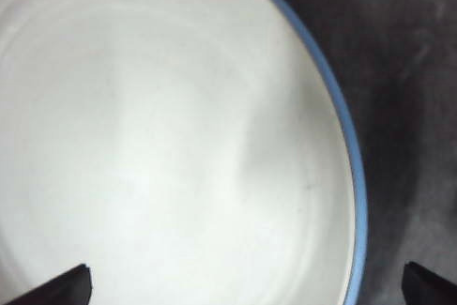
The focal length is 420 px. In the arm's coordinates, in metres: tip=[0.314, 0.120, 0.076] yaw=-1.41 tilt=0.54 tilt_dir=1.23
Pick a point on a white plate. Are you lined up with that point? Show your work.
White plate: pixel (142, 127)
Going straight down, the gripper lands at: (298, 243)
Offset right in the image ~ -0.073 m
Offset up in the image ~ 0.041 m
Image right, in the arm's axes = (cos(yaw), sin(yaw)) = (cos(-1.41), sin(-1.41)) = (0.160, -0.987)
Image up, in the arm's axes = (-sin(yaw), cos(yaw)) = (0.987, 0.160)
Move = offset right * image right + offset up * image up = -0.073 * (0.160, -0.987) + 0.041 * (0.987, 0.160) = (0.029, 0.079) m
Target = tip + move = (0.314, 0.120) + (0.029, 0.079) = (0.343, 0.199) m
Length of the move = sqrt(0.029**2 + 0.079**2) = 0.084 m
Lined up (within 0.02 m)? 0.084 >= 0.02, so no
